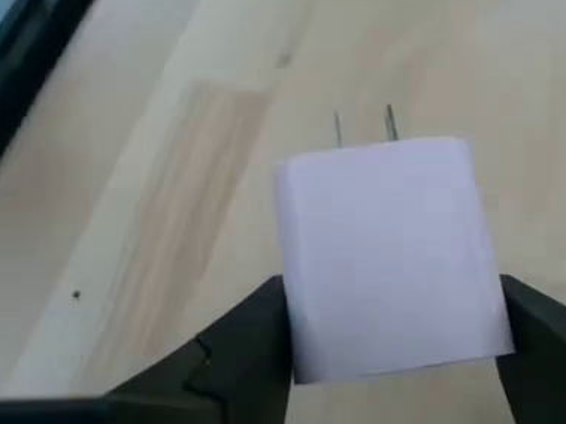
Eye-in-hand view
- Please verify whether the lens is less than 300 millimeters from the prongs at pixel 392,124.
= Yep
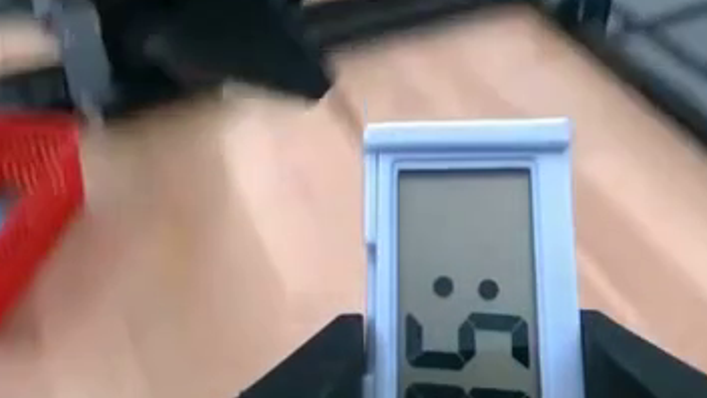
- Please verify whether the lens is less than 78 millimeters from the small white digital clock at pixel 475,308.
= Nope
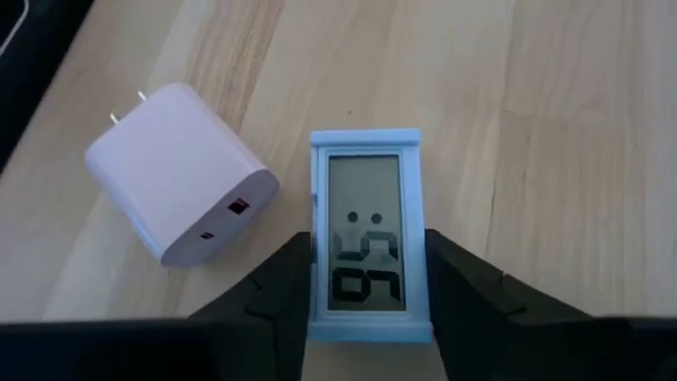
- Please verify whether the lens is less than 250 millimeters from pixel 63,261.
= Yep
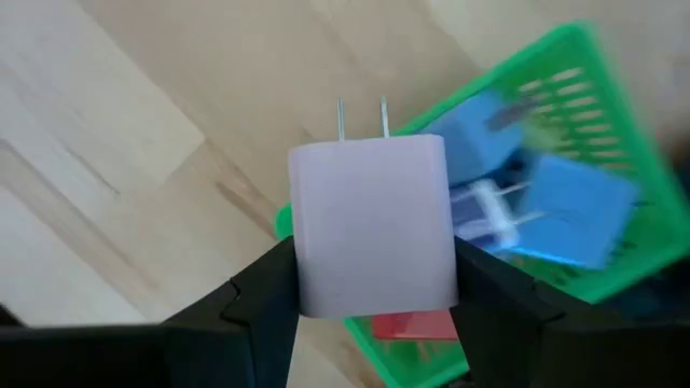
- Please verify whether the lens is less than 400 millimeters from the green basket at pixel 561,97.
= Yep
